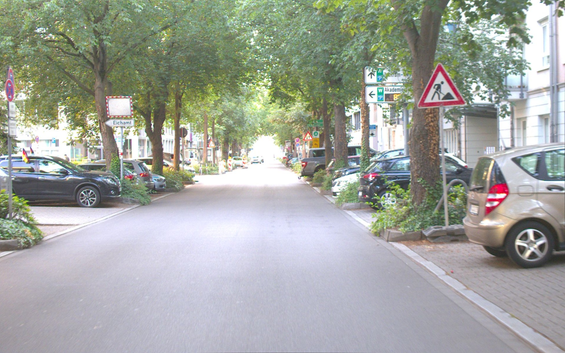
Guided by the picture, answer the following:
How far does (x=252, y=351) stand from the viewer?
318 inches

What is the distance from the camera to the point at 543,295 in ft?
35.7

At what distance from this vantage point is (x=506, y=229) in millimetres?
12968

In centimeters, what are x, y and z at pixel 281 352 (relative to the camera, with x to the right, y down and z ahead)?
(-1, 139, 803)

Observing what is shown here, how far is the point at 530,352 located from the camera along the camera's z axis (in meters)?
8.12

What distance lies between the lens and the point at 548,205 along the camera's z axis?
1298cm

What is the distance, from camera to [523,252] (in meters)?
12.9

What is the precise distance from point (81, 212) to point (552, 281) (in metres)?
19.7

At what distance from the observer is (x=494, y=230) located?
13.2m

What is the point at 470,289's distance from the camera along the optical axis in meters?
11.7

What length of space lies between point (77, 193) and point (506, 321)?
24.3 m

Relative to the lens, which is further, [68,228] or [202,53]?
[202,53]

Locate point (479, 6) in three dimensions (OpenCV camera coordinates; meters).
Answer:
(3.49, -2.99, 17.83)

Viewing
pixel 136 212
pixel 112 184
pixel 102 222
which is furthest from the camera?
pixel 112 184

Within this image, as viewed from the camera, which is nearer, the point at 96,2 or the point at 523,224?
the point at 523,224

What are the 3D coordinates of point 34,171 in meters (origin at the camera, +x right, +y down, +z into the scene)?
(-7.94, -0.17, 32.32)

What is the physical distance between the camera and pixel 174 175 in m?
49.3

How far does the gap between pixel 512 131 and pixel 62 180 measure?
16.8m

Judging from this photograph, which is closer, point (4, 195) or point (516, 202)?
point (516, 202)

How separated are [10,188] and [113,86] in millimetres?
13523

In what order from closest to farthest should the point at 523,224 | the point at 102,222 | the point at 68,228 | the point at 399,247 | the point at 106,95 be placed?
the point at 523,224 < the point at 399,247 < the point at 68,228 < the point at 102,222 < the point at 106,95

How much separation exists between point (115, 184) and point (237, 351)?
989 inches

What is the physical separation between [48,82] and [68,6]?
10563 millimetres
